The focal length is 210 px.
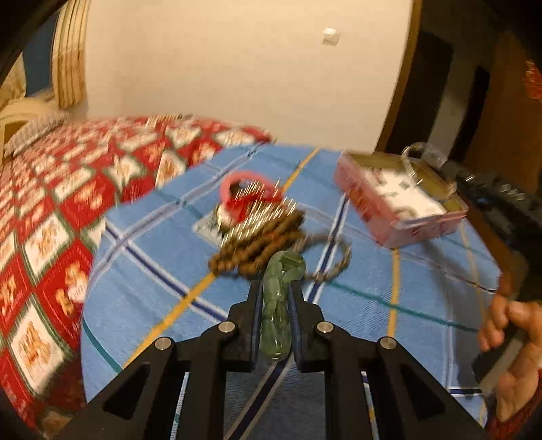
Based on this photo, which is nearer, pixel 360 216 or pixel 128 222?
pixel 128 222

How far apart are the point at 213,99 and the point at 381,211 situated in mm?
1501

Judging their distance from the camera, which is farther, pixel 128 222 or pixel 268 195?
pixel 268 195

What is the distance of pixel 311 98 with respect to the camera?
3.589 ft

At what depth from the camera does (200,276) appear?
15.7 cm

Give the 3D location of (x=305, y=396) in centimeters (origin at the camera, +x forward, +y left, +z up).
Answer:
(10.4, -2.1, -10.6)

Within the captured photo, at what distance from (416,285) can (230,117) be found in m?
1.521

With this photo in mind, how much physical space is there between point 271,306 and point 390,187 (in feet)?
1.011

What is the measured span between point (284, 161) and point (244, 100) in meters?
1.222

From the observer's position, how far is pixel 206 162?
0.901 ft

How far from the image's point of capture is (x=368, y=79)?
0.892 meters

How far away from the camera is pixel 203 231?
0.631 feet

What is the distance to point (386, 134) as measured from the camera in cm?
108.8

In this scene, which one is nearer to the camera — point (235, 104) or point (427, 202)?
point (427, 202)

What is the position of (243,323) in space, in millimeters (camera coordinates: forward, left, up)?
(81, 13, -37)

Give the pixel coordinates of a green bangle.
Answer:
(278, 298)

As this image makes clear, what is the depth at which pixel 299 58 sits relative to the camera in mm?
921

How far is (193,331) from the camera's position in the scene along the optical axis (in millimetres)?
123
